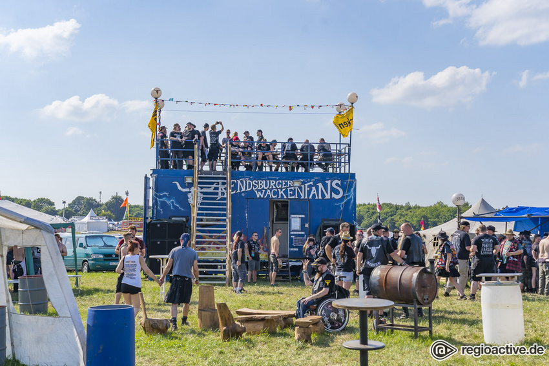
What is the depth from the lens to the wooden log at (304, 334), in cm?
780.1
